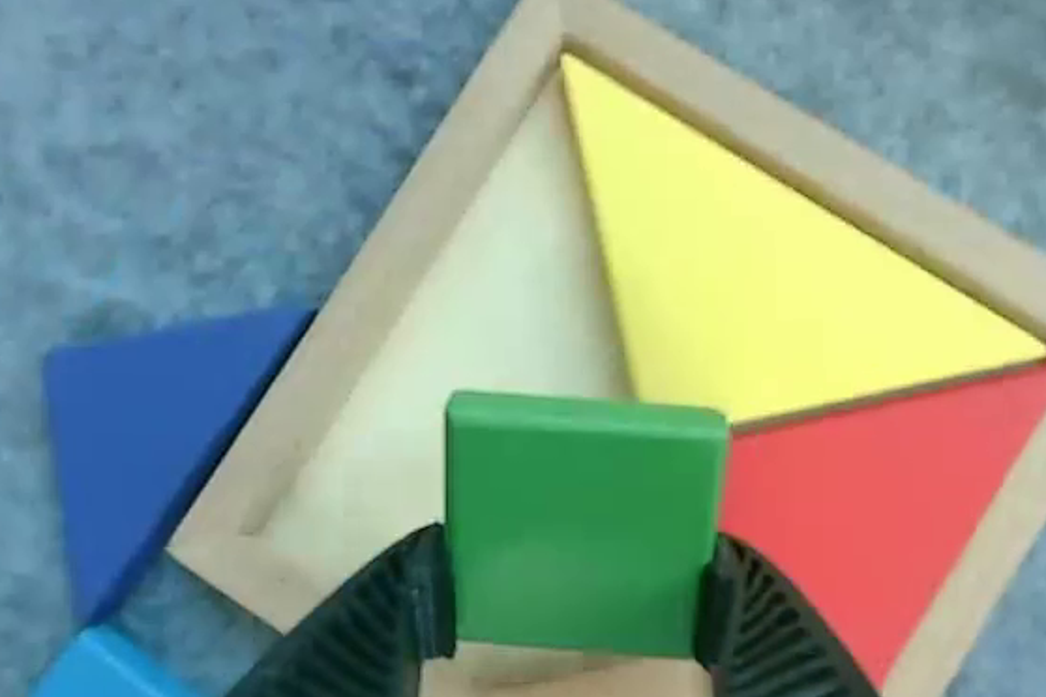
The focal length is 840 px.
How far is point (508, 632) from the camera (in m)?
0.12
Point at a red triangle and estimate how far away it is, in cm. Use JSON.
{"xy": [872, 510], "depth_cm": 13.9}
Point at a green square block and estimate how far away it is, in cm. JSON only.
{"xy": [585, 519], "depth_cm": 10.9}
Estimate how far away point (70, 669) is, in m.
0.14
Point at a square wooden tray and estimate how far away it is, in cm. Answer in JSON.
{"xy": [381, 276], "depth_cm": 14.6}
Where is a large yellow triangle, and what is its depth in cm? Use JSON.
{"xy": [758, 265], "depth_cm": 14.4}
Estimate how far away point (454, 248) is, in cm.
15.0
